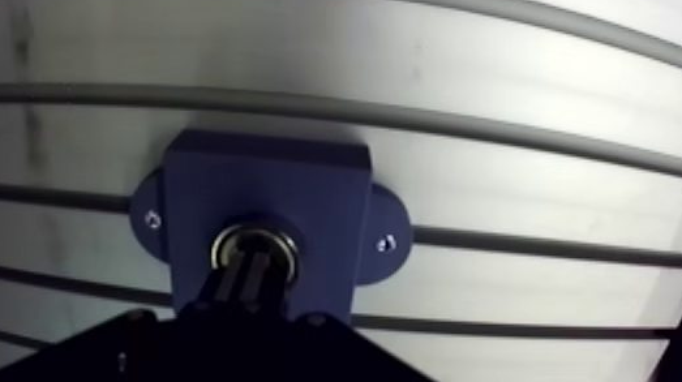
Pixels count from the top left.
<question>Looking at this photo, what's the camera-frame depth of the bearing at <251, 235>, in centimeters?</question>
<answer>Close to 17.6 cm.</answer>
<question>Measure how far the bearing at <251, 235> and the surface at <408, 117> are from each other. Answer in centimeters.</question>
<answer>It comes to 7.6 cm.</answer>
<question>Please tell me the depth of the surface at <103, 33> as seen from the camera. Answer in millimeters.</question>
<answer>Looks like 174 mm.</answer>
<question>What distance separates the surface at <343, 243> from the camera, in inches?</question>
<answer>7.3 in or so.</answer>
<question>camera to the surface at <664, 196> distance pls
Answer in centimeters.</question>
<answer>Roughly 20.2 cm.</answer>
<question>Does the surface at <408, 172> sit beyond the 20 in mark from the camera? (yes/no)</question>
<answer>No</answer>
